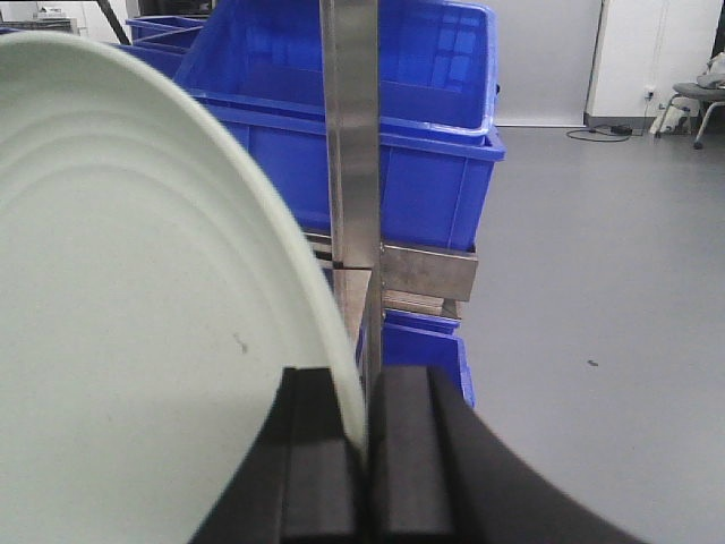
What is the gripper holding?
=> It is holding a large, pale, rounded object that looks like a plate.
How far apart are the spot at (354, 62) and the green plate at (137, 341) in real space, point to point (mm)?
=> About 508mm
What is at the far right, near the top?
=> It is part of a grey chair.
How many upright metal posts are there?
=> There is one upright metal post.
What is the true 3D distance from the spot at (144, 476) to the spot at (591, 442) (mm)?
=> About 1555mm
